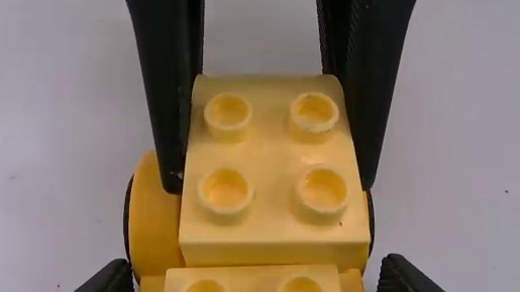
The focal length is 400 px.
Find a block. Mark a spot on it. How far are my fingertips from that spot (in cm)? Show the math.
Where the fingertips would meet: at (257, 280), depth ≈ 9.5 cm
Block: at (272, 196), depth ≈ 7.0 cm
Forward = object depth − fingertip depth = 7.0 − 9.5 = -2.5 cm
Right of the fingertips ≈ 0.3 cm
Down from the fingertips ≈ -2.4 cm
Total distance = √(forward² + right² + down²) = √((-2.5)² + 0.3² + (-2.4)²) = 3.5 cm
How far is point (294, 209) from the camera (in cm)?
6.9
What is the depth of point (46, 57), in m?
0.172
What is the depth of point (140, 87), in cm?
16.0
